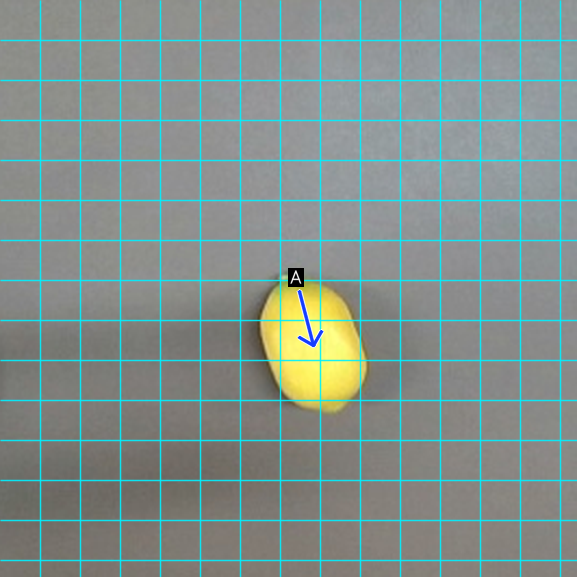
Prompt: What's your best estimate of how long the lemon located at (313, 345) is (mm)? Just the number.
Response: 93

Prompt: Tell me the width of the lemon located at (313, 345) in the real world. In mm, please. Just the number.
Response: 63

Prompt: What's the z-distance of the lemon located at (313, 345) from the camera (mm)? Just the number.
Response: 518

